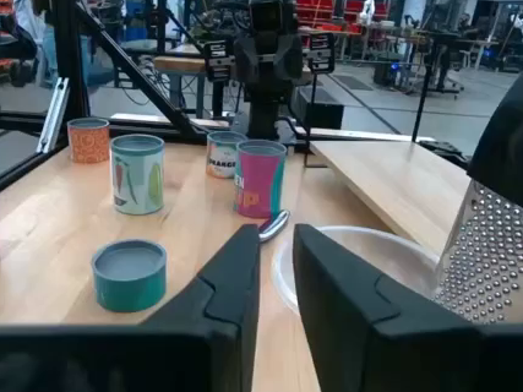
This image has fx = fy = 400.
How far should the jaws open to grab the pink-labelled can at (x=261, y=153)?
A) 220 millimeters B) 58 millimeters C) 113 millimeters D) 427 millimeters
B) 58 millimeters

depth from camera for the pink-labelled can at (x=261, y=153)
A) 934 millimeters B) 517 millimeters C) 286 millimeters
B) 517 millimeters

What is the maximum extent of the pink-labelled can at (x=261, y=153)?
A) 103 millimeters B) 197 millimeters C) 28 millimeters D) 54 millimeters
A) 103 millimeters

